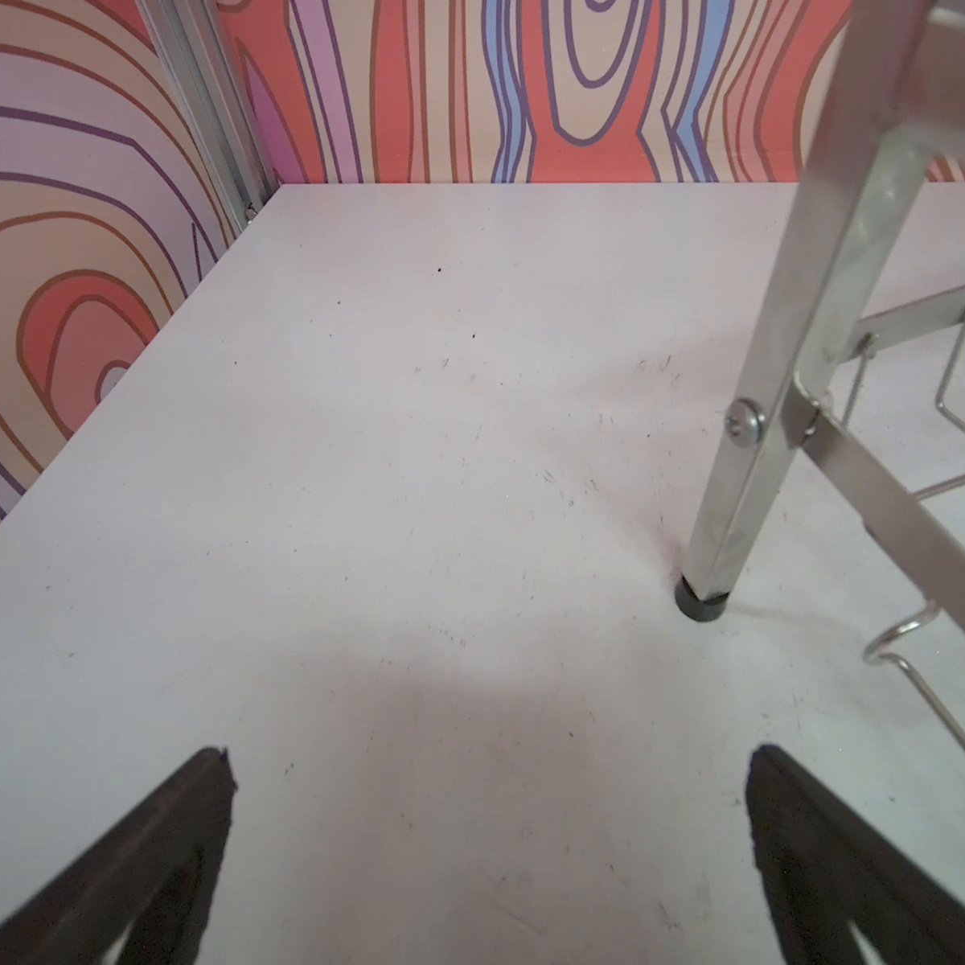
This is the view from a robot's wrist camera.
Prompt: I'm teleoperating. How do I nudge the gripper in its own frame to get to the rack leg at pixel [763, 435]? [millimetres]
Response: 63 right, 41 up, 49 forward

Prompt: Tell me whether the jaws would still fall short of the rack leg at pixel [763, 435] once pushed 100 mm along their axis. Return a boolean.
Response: false

